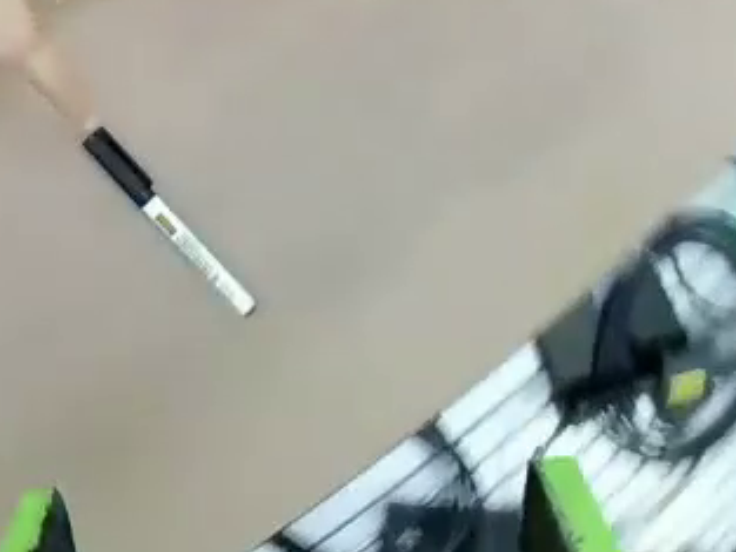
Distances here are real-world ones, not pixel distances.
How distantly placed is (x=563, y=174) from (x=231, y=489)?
0.963 feet

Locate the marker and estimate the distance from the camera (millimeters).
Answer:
(165, 221), 470 millimeters

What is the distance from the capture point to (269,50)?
1.599ft

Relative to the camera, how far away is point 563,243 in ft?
1.836

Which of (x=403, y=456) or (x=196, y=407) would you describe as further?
(x=403, y=456)

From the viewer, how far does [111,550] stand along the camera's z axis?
0.480 m

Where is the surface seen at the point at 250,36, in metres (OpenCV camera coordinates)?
(-0.067, -0.141, 0.483)

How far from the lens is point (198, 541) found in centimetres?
49.6

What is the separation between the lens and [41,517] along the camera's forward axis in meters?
0.123

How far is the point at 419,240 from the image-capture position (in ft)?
1.726

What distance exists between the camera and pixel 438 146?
526 millimetres

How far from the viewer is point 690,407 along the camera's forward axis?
0.777m

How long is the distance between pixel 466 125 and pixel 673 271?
0.337m

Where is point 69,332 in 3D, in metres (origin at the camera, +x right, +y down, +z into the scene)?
(-0.169, 0.033, 0.462)

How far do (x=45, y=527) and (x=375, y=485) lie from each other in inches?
22.75

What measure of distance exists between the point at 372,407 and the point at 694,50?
35.0 cm

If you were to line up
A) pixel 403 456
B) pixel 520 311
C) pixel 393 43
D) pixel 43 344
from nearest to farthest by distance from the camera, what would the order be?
pixel 43 344, pixel 393 43, pixel 520 311, pixel 403 456

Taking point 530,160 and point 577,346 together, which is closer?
point 530,160
